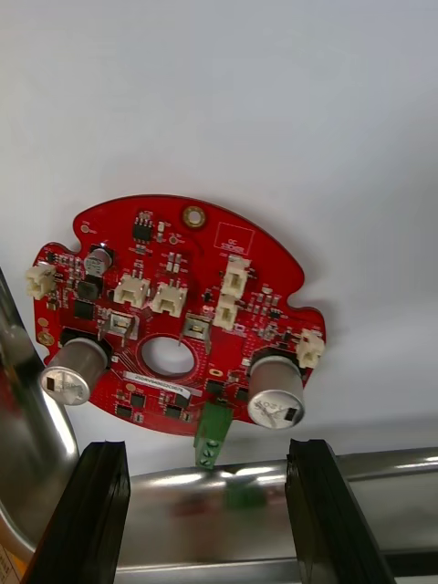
[request] Does the point at (157, 474) appear deeper in the image than the point at (406, 221)?
[reply] Yes
[request] depth from camera for the point at (94, 293)
[reply] 10.6 centimetres
[request] Under 5 centimetres from the camera, the point at (278, 530)?
[reply] No
[request] Which is the more faraway one, the point at (395, 173) or the point at (359, 395)?
[reply] The point at (359, 395)
